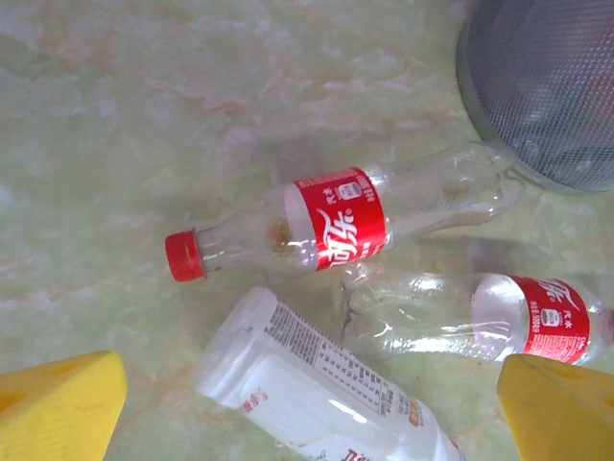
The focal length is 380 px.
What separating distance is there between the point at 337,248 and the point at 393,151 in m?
0.121

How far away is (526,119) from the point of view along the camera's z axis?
27.8 cm

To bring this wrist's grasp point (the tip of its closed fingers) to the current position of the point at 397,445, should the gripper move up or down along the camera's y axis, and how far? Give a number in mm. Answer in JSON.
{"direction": "down", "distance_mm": 87}

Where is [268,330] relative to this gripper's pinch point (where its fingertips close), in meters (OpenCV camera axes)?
(-0.022, 0.024, 0.105)

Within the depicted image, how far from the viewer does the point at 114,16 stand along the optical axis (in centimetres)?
27.6

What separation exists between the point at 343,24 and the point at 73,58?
21.0 centimetres

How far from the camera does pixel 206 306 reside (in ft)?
0.840

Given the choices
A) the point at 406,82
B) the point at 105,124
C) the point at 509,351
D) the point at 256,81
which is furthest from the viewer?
the point at 406,82

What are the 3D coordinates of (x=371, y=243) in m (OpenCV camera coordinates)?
(0.040, 0.008, 0.232)

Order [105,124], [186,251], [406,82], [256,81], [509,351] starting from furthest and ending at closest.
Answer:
[406,82] → [256,81] → [105,124] → [509,351] → [186,251]

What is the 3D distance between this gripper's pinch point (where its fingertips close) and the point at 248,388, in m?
0.115

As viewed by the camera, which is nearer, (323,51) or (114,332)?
(114,332)

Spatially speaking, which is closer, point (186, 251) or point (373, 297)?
point (186, 251)

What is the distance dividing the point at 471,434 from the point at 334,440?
0.142 metres

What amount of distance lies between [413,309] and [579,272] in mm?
184

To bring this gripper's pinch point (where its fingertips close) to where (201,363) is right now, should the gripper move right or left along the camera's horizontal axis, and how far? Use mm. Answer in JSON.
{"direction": "left", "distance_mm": 59}

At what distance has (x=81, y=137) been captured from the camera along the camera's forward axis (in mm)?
257

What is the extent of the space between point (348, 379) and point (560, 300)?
15.4cm

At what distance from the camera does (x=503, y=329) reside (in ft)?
0.793

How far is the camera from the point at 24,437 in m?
0.063

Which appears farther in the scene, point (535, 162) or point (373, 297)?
point (535, 162)

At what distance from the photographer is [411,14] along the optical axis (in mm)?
332

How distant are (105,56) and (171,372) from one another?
22.7 centimetres

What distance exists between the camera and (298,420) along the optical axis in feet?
0.646

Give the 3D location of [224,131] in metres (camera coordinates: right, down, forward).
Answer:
(-0.061, -0.073, 0.279)

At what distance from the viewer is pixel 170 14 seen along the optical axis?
285mm

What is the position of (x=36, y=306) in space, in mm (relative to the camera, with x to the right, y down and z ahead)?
(-170, 48, 235)
